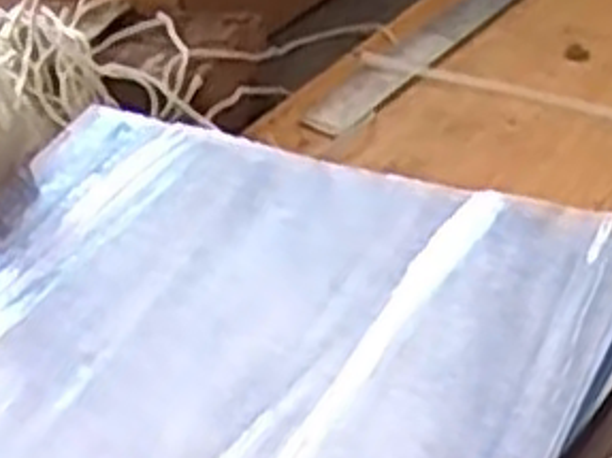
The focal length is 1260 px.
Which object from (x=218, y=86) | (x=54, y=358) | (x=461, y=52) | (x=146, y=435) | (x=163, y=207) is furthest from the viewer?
(x=461, y=52)

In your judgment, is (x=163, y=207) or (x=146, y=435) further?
(x=163, y=207)

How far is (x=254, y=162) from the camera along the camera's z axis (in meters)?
0.57

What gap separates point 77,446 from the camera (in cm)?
44.8

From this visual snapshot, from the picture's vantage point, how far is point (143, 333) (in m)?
0.49

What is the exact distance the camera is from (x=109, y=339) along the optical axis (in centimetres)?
49.2

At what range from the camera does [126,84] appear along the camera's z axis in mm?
630

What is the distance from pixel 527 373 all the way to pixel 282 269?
11.2 cm

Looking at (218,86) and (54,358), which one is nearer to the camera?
(54,358)

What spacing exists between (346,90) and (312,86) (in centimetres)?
2.0

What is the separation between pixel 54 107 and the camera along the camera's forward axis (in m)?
0.63

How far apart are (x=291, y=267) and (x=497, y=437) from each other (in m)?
0.12

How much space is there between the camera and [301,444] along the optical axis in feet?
1.42

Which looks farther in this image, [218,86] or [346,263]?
[218,86]

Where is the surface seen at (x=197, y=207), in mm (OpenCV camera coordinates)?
(-47, -9, 550)

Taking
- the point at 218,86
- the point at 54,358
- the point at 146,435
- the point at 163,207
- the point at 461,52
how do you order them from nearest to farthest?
the point at 146,435
the point at 54,358
the point at 163,207
the point at 218,86
the point at 461,52

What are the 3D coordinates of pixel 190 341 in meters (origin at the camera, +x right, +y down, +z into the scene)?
(-0.044, 0.043, 0.481)

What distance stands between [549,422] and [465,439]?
0.03 metres

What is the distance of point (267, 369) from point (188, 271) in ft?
0.24

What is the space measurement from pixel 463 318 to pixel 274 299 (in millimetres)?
75

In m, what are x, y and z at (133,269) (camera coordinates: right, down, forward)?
(-0.071, 0.017, 0.522)

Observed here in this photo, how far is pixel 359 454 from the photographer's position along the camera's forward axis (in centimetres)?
42.7

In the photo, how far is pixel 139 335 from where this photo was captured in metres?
0.49
